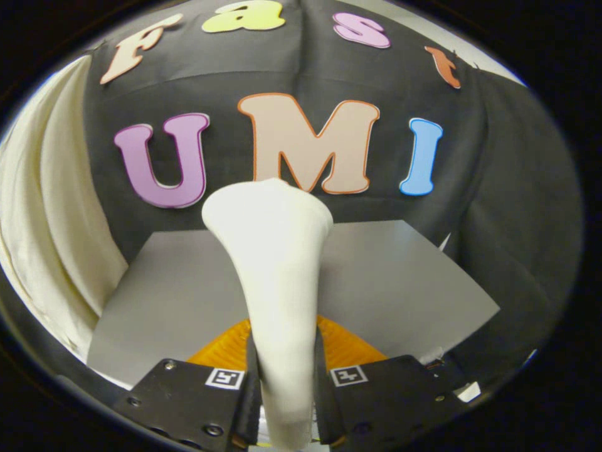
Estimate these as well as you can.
**Question:** does the flat grey worktop at (403, 283) sit closer to the lens than the surface at (208, 306) does
Answer yes or no.
**Answer:** No.

**Question:** Quick one: depth of the surface at (148, 221)? A rough figure will do.
**Answer:** 488 millimetres.

**Question:** Given the surface at (159, 207) and the surface at (438, 277), return the one farther from the camera.
**Answer:** The surface at (159, 207).

**Question:** Give the depth of the surface at (279, 122) relative to the camera. A rough figure will do.
**Answer:** 399 millimetres.

**Question:** Depth-wise, the surface at (430, 299) or the surface at (344, 127): which comes first?
**Answer:** The surface at (430, 299).

**Question:** How far are the surface at (279, 122) and the flat grey worktop at (403, 283) from each other? A rough figure will do.
**Answer:** 444 millimetres.

**Question:** Please give distance of the surface at (208, 306) from the surface at (430, 299). A rough figure will do.
**Answer:** 328 millimetres.

